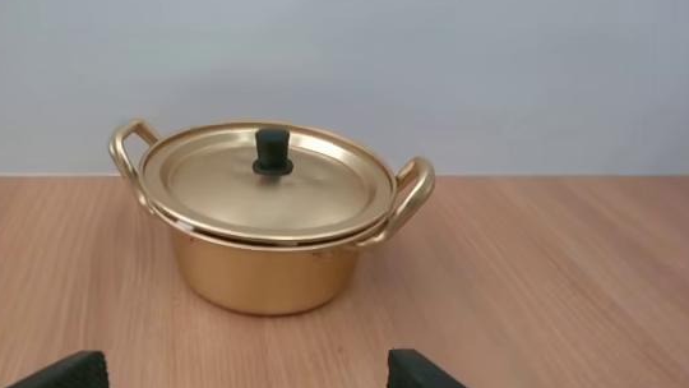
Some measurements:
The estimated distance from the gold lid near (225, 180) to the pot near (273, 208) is 4.4 centimetres.
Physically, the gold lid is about 16.4 centimetres in length.
